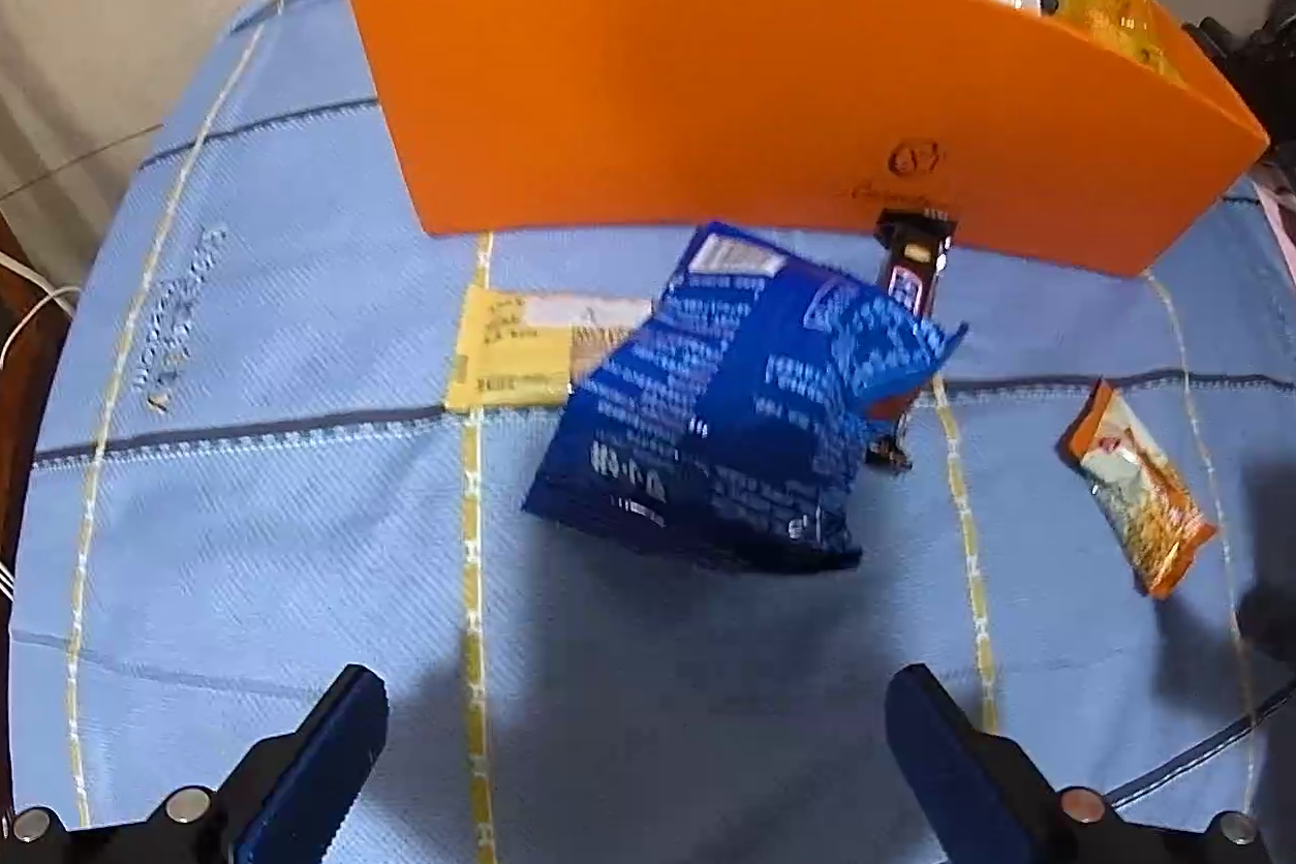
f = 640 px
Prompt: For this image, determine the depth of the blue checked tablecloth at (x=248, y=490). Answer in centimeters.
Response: 17.1 centimeters.

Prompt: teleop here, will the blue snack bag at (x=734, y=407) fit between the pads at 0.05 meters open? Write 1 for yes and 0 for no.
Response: 0

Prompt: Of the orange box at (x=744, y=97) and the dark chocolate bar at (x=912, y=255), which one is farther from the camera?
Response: The dark chocolate bar.

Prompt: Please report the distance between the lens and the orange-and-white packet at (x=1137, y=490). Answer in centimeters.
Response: 17.2 centimeters.

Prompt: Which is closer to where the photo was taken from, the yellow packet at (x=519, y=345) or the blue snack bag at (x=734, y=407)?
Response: The blue snack bag.

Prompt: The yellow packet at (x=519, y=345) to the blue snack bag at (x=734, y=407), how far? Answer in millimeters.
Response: 77 millimeters.

